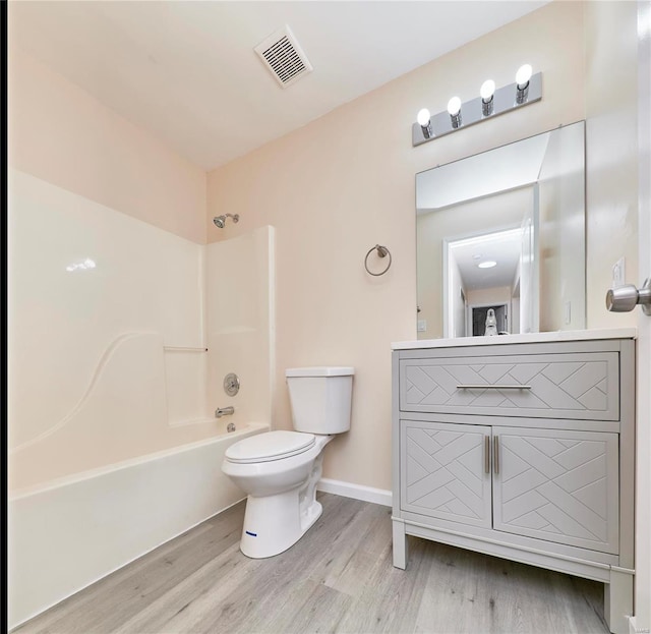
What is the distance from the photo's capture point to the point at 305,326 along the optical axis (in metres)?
2.07

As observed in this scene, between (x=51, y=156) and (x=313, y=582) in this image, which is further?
(x=51, y=156)

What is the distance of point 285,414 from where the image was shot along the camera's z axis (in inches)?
82.7

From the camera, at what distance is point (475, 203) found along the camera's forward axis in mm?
1620

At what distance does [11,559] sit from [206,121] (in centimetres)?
242

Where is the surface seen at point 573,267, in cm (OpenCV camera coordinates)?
(107, -22, 136)

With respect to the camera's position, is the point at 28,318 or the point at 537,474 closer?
the point at 537,474

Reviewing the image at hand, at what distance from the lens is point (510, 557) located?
1.01m

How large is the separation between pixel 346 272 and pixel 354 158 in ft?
2.35

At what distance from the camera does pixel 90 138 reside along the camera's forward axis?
1930 millimetres

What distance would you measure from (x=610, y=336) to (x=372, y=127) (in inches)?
65.4

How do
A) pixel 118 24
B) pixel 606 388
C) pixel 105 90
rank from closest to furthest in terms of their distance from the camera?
pixel 606 388, pixel 118 24, pixel 105 90

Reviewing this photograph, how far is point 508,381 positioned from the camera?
1.04 metres

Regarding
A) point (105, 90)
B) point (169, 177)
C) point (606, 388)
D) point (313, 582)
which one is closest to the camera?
point (606, 388)

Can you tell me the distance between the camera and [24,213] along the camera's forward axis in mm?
1573

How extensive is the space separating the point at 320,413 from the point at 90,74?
2.33m

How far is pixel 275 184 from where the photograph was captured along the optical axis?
2.29 meters

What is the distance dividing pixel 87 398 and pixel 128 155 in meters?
1.61

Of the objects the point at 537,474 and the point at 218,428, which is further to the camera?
the point at 218,428

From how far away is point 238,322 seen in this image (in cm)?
234

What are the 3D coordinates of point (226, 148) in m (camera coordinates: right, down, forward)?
(-0.76, -1.30, 2.42)

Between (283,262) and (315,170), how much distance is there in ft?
2.13

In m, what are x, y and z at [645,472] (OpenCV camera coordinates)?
(0.64, 0.31, 0.63)
